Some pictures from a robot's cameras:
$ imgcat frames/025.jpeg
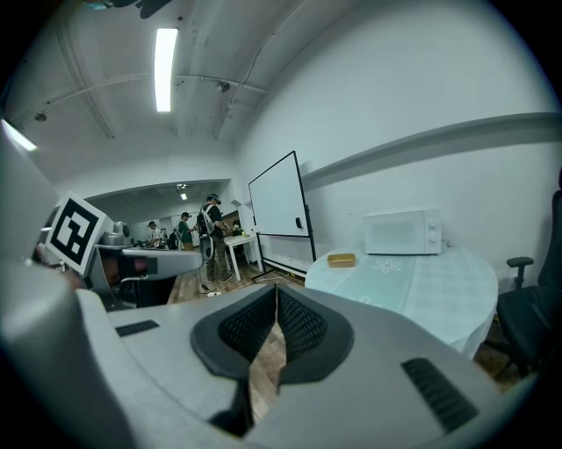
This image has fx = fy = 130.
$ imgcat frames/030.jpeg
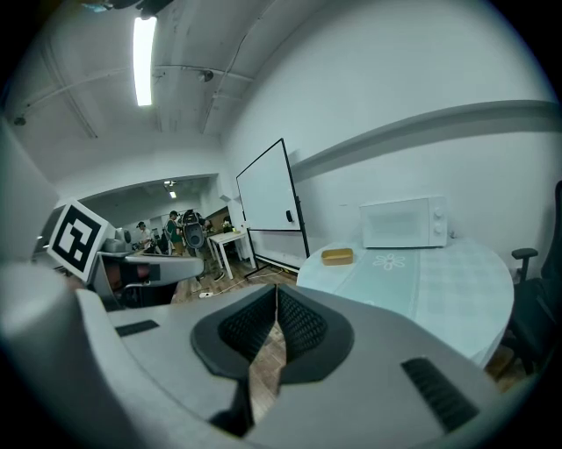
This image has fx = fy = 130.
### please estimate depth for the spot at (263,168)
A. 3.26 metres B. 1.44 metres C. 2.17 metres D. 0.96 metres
B.

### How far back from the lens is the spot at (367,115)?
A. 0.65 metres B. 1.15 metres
A.

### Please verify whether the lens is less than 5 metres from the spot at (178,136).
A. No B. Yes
B.

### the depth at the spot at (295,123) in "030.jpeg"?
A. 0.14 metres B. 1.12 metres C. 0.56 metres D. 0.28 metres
B.

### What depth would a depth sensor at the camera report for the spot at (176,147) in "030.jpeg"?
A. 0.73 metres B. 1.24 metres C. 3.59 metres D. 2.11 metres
D.

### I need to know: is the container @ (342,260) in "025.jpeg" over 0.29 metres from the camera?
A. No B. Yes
B.

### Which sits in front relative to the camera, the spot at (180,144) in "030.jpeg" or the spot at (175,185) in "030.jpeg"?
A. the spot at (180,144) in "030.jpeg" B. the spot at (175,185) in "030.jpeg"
A.

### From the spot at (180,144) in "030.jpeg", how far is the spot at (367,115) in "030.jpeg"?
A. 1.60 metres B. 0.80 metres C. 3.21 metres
C.

